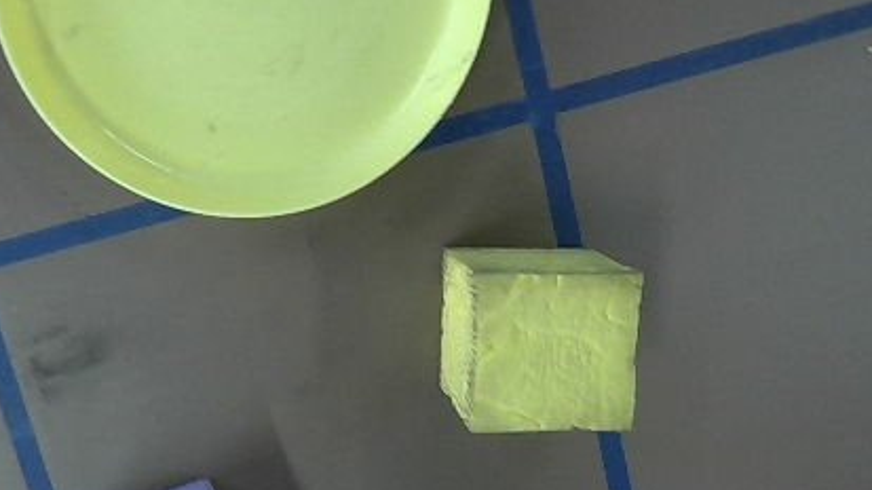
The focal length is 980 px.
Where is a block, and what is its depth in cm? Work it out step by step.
Pixel: (537, 319)
Endpoints: (542, 250), (542, 429)
Apparent span = 429 - 250 = 179 px
Physical span: about 6.7 cm
Distance = focal length * physical span / apparent span = 980 * 6.7 / 179 = 36.7 cm
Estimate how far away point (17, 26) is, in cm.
35.8
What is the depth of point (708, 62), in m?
0.389
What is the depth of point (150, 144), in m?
0.375
